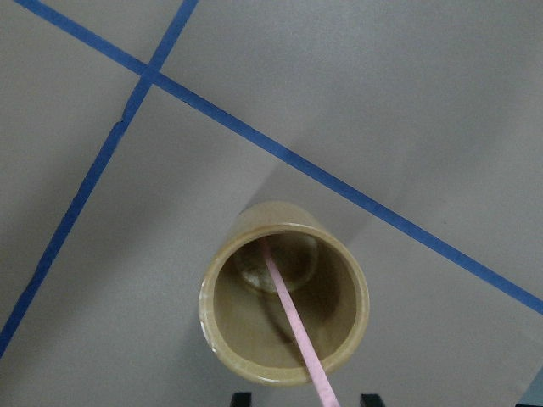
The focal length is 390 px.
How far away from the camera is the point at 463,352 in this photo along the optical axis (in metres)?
0.33

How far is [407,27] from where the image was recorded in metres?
0.30

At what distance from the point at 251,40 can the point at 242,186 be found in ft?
0.37

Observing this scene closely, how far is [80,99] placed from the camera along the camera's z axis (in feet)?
1.00

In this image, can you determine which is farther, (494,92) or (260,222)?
(494,92)

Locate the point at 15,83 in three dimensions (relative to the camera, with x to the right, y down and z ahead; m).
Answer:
(-0.199, -0.092, 0.302)

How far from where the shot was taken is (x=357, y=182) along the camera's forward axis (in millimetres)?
313

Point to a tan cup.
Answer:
[327,309]

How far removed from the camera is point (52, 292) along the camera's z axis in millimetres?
319

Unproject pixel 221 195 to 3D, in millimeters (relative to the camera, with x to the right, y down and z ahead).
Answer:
(-40, -5, 313)

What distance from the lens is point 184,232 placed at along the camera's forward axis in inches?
12.44

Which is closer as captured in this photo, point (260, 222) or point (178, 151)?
point (260, 222)

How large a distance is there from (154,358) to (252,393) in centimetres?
8.7

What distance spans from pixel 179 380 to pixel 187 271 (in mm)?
93

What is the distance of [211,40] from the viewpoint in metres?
0.30

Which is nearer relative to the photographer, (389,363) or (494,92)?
(494,92)

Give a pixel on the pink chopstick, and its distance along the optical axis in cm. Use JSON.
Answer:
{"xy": [293, 322], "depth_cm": 20.8}

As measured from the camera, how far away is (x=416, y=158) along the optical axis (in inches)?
12.27

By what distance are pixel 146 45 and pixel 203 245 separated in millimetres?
162
